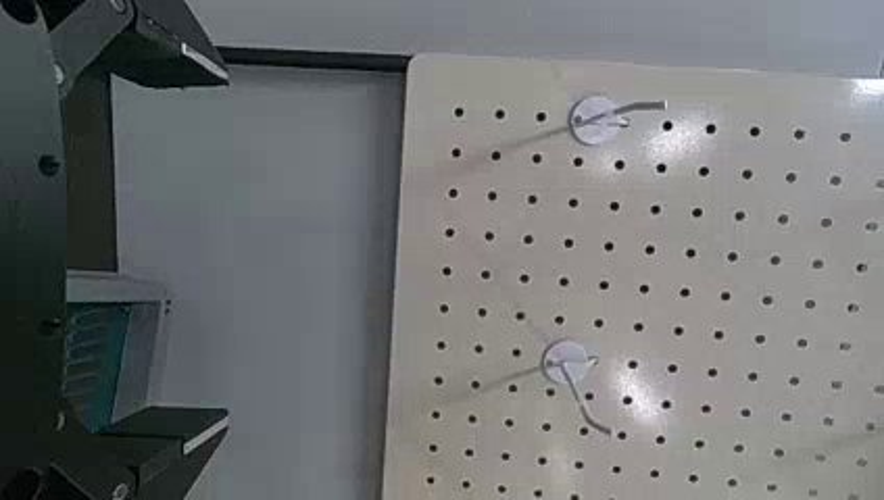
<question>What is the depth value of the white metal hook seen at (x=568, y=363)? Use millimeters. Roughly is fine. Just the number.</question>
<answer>340</answer>
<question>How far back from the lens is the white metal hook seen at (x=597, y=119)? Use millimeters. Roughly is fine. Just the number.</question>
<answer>313</answer>
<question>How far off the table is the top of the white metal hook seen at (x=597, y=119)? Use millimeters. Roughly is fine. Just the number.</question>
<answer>37</answer>
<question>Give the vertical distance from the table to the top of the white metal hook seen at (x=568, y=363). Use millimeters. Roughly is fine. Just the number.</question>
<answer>62</answer>
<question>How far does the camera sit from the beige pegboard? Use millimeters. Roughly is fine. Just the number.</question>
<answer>330</answer>
